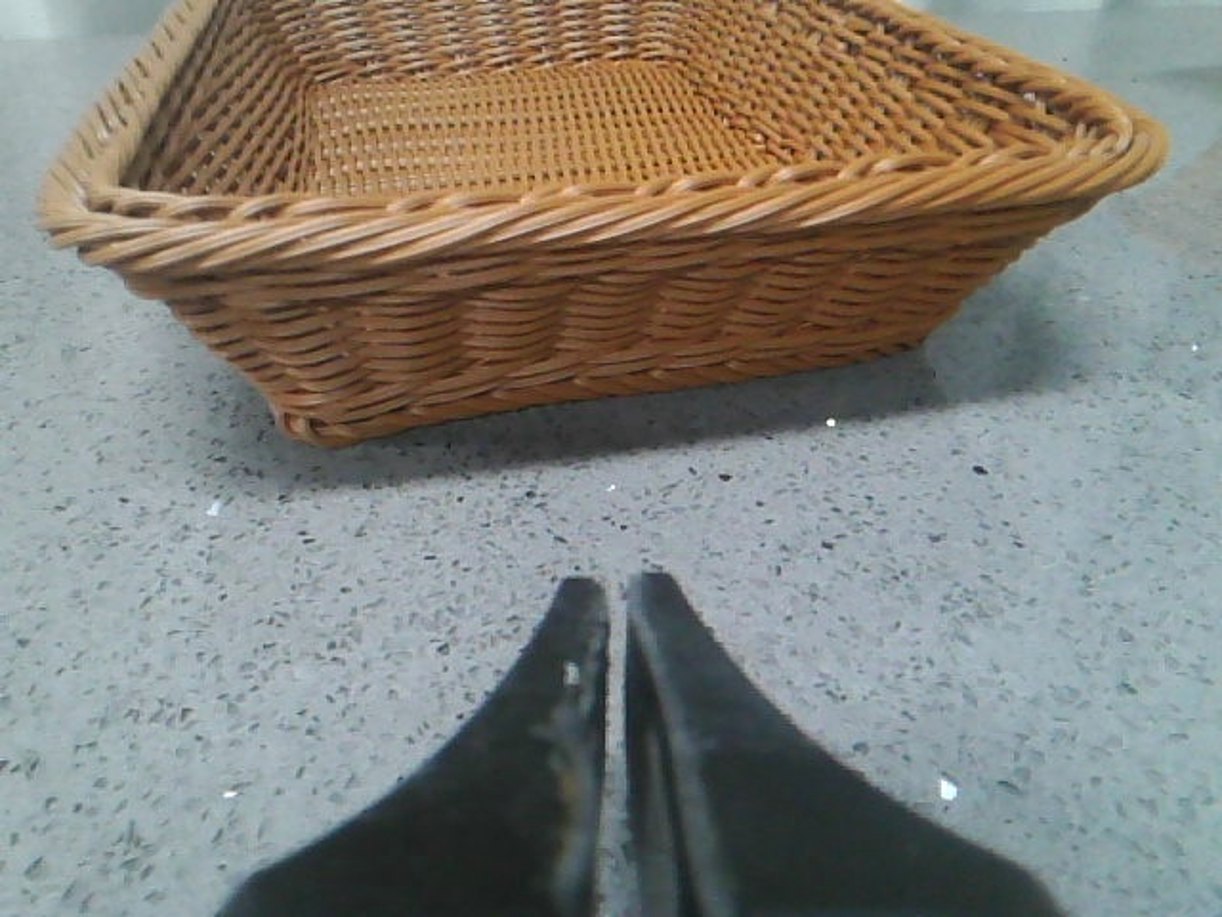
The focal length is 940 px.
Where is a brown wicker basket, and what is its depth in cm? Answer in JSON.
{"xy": [575, 211], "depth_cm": 17.4}
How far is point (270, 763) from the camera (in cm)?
15.2
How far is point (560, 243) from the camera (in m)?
0.174
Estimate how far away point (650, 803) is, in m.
0.083
